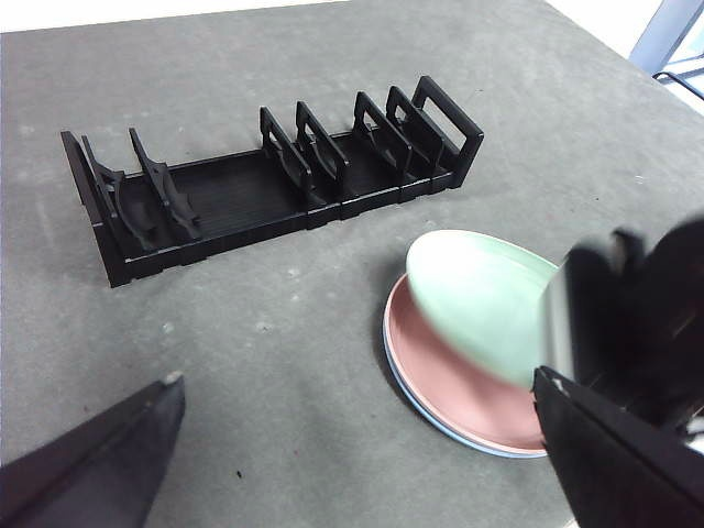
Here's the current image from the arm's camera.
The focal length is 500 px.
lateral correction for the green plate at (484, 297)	Right
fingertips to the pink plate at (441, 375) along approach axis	272mm
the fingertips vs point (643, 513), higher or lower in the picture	Higher
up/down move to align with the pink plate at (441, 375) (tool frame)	174mm down
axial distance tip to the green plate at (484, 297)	302mm
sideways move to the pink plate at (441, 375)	70mm to the right
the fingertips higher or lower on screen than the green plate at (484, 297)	Lower
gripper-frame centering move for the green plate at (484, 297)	110mm to the right / 113mm down
